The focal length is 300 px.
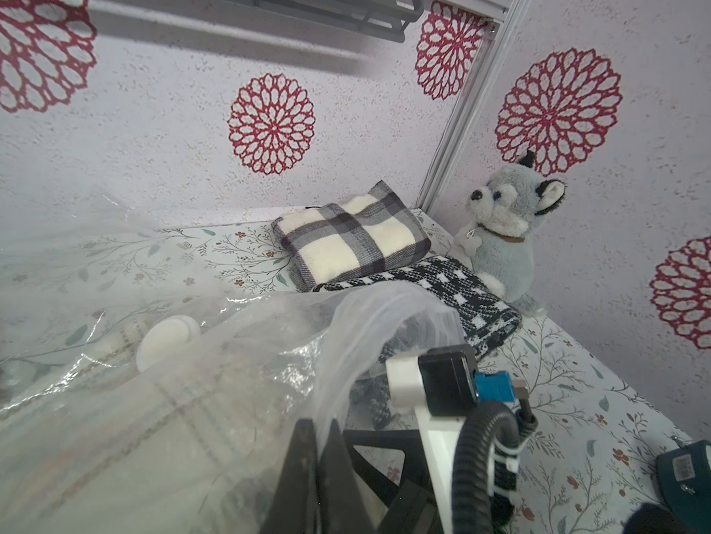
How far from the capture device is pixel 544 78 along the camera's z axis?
594 mm

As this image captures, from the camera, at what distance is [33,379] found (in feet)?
0.91

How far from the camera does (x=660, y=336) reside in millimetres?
519

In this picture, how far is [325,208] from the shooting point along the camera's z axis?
554mm

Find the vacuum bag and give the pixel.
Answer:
(240,370)

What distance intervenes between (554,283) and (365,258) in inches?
15.93

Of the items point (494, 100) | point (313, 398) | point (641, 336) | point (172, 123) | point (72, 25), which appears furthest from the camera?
point (494, 100)

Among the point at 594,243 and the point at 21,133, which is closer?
the point at 21,133

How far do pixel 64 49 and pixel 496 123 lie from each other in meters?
0.75

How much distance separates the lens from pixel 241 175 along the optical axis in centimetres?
54.4

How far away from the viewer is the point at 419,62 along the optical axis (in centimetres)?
60.2

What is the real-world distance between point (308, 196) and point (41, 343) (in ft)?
1.59

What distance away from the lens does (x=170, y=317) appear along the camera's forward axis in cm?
36.5

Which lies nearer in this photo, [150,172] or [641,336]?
[150,172]

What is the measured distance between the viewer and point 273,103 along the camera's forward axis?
505 millimetres

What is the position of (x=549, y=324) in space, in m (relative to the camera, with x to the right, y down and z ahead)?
(0.339, 0.094, 0.566)

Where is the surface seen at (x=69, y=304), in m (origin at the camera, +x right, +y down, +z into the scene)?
(-0.367, 0.045, 0.345)

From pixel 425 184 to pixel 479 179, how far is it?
0.467ft
